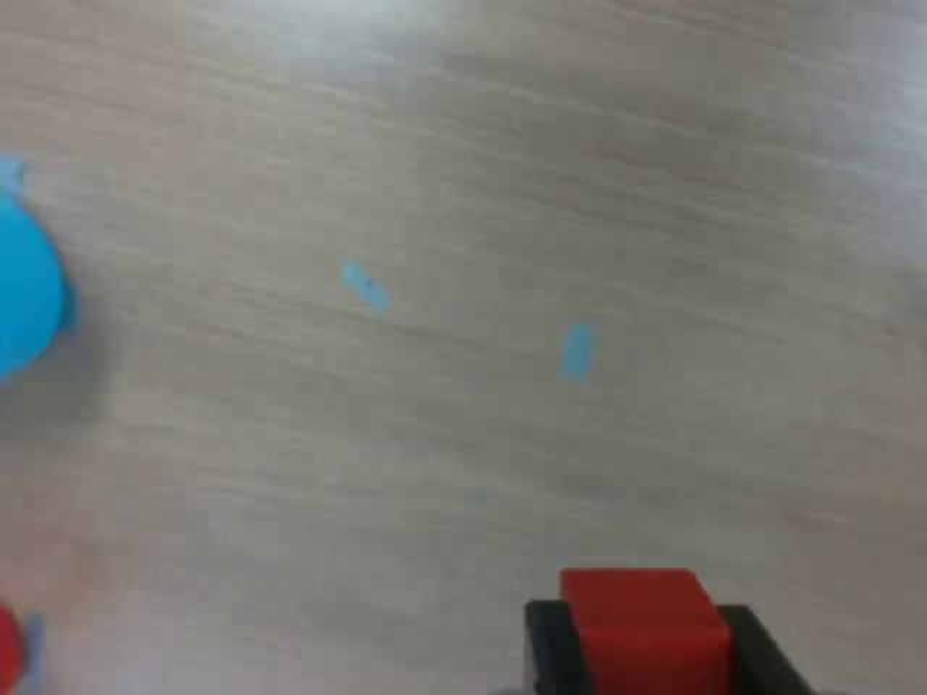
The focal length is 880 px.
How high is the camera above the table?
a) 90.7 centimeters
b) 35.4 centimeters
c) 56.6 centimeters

b

